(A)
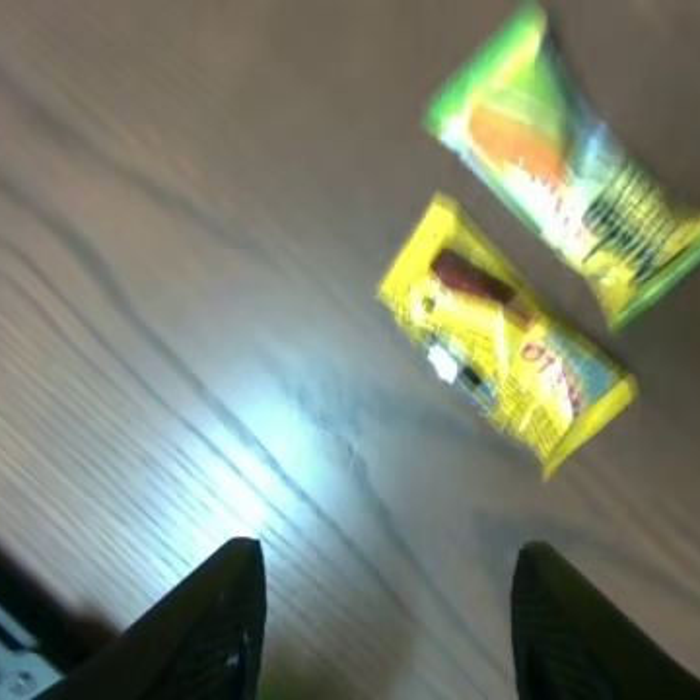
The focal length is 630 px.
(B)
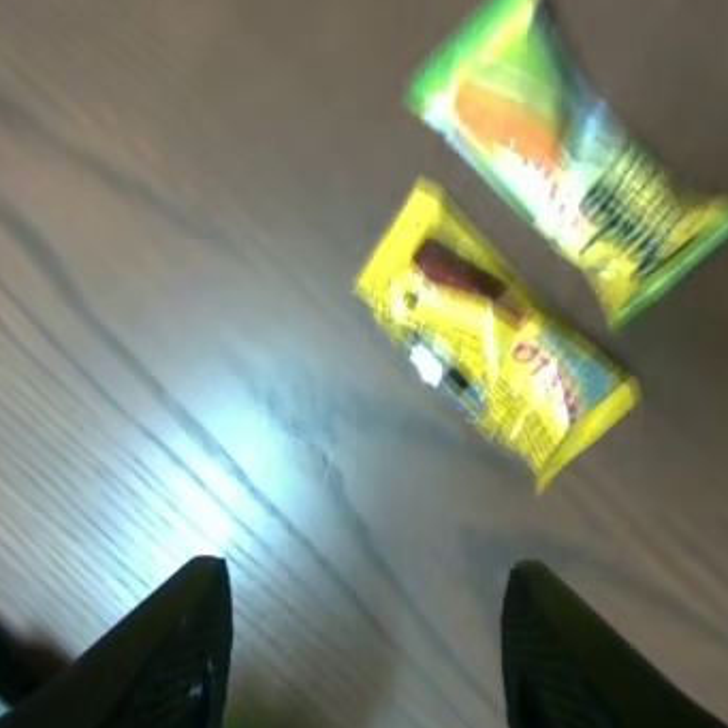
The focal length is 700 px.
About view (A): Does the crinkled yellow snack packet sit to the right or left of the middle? Right
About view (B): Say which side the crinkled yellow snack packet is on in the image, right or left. Right
